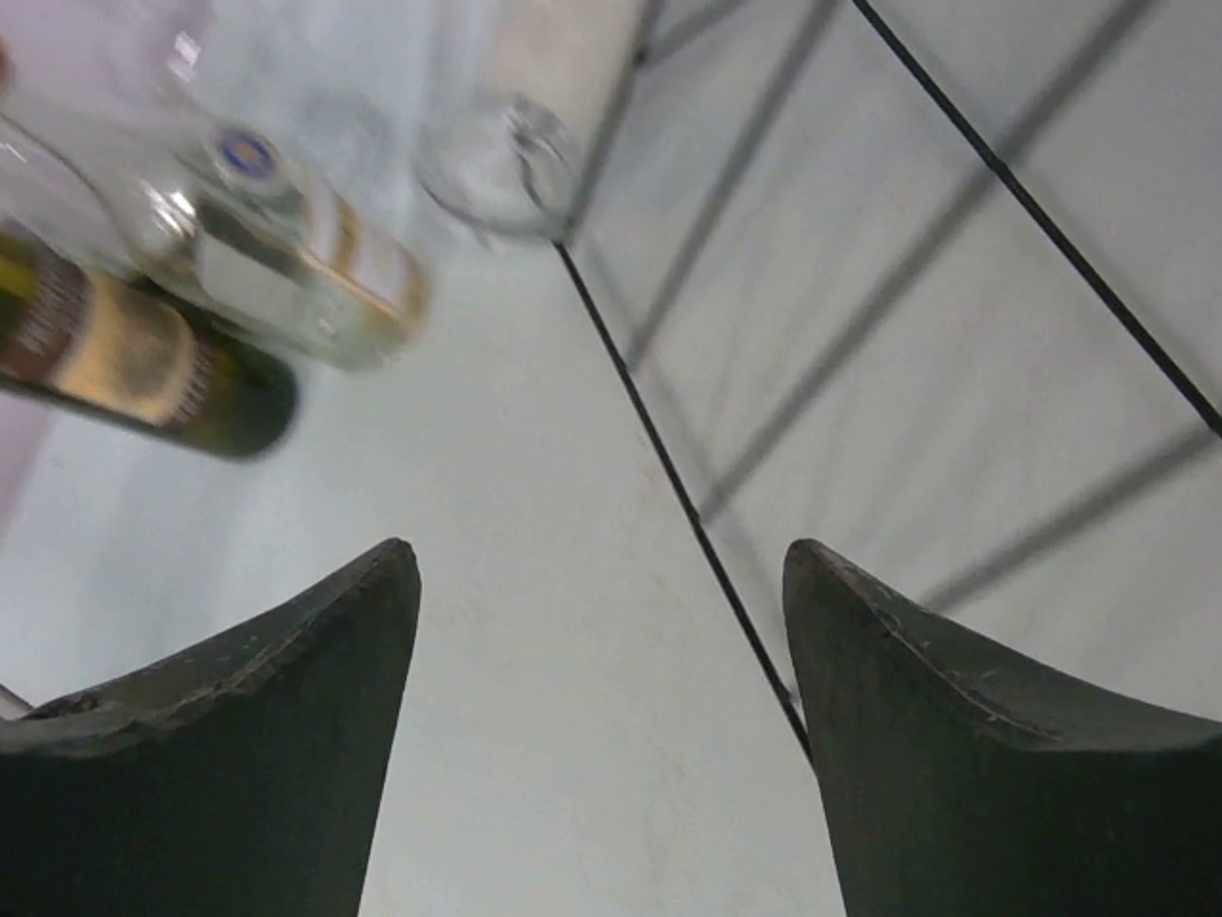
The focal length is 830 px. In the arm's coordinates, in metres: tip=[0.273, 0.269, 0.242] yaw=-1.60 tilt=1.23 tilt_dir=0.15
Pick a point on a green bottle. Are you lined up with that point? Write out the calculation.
Green bottle: at (12, 319)
Where the gripper would land if it went straight down: (843, 649)
Offset right in the image ≈ -0.315 m
Offset up in the image ≈ 0.142 m
Image right, in the arm's axes = (cos(yaw), sin(yaw)) = (cos(-1.60), sin(-1.60)) = (-0.029, -1.000)
Image up, in the arm's axes = (-sin(yaw), cos(yaw)) = (1.000, -0.029)
Move = offset right · image right + offset up · image up = -0.315 · (-0.029, -1.000) + 0.142 · (1.000, -0.029) = (0.151, 0.311) m
Goal = tip + move = (0.273, 0.269) + (0.151, 0.311) = (0.424, 0.580) m
Length of the move = √(0.151² + 0.311²) = 0.346 m
Lined up (within 0.02 m)? 0.346 ≥ 0.02, so no
